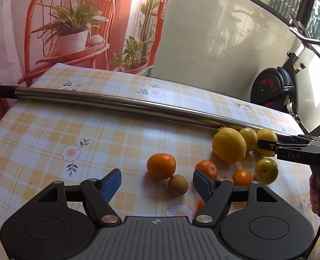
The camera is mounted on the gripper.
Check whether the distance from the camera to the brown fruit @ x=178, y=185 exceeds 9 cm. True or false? True
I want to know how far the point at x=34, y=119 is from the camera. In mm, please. ~230 mm
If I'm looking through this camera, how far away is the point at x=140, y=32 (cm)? ~80.8 cm
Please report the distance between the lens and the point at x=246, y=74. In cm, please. ~131.7 cm
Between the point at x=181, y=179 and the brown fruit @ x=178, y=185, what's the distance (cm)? ~0.9 cm
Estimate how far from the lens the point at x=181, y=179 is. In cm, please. ~19.8 cm
